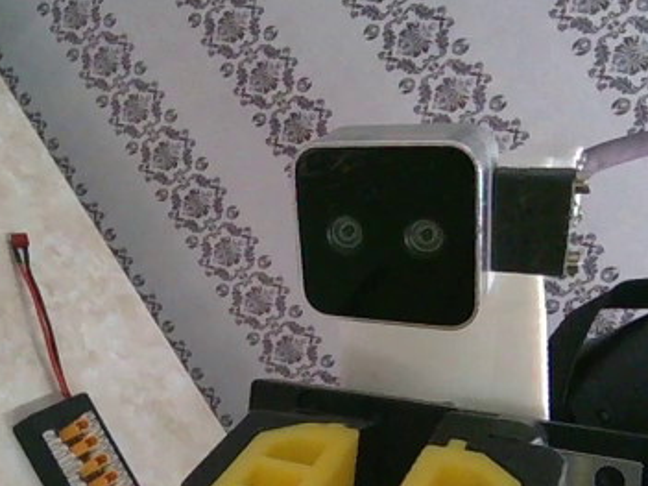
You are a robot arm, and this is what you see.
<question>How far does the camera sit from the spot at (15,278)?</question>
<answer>557 millimetres.</answer>
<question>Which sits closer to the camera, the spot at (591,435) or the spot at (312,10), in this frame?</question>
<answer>The spot at (591,435).</answer>
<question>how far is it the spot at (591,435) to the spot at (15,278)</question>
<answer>497 millimetres.</answer>
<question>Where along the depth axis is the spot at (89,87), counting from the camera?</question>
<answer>769 millimetres.</answer>
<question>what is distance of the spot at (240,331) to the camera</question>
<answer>753 millimetres.</answer>
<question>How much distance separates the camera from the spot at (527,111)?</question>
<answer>656 millimetres.</answer>
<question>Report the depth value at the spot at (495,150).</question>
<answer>164 millimetres.</answer>
